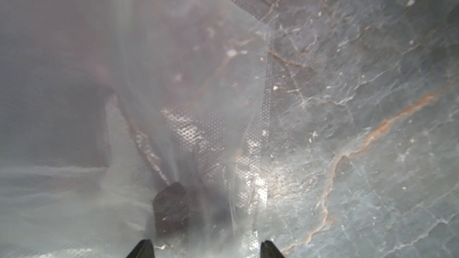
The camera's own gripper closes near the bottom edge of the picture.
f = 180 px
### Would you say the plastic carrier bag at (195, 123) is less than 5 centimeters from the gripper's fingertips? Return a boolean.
false

